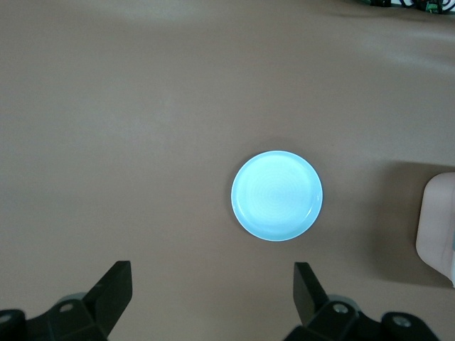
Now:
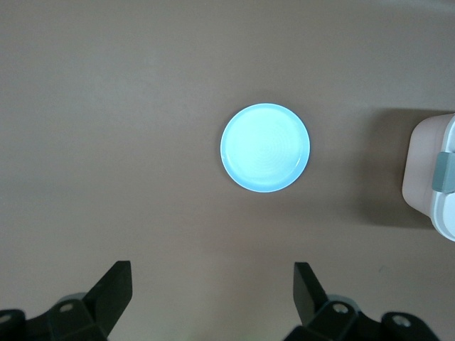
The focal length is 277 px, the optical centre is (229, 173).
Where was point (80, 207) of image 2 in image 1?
[79, 245]
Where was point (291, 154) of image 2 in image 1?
[303, 202]
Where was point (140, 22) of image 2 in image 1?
[159, 65]
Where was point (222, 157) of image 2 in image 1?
[233, 202]
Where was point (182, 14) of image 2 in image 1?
[201, 60]
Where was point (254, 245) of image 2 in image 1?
[260, 296]
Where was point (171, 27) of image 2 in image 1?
[189, 72]
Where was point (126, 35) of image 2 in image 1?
[145, 77]
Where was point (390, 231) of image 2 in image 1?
[404, 288]
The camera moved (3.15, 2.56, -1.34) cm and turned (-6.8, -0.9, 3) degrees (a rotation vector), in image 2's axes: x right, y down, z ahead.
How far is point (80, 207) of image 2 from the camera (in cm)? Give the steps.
Match in image 1: (79, 245)
Lens distortion: small
Corrected for the turn = (79, 245) rotated by (6.8, 0.9, -3) degrees = (91, 218)
Disparity in x = 91 − 80 = 11 px
Pixels from centre = 91 − 229 = -138 px
Depth = (focal length × move right − pixels from centre × move ahead) / disparity = (277 × 3.15 − (-138) × (-1.34)) / 11 = (872.55 − 184.92) / 11 = 687.63 / 11 = 62.5 cm
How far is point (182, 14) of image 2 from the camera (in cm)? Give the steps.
Match in image 1: (201, 60)
Lens distortion: small
Corrected for the turn = (201, 60) rotated by (6.8, 0.9, -3) degrees = (197, 21)
Disparity in x = 197 − 182 = 15 px
Pixels from centre = 197 − 229 = -32 px
Depth = (focal length × move right − pixels from centre × move ahead) / disparity = (277 × 3.15 − (-32) × (-1.34)) / 15 = (872.55 − 42.88) / 15 = 829.67 / 15 = 55.3 cm
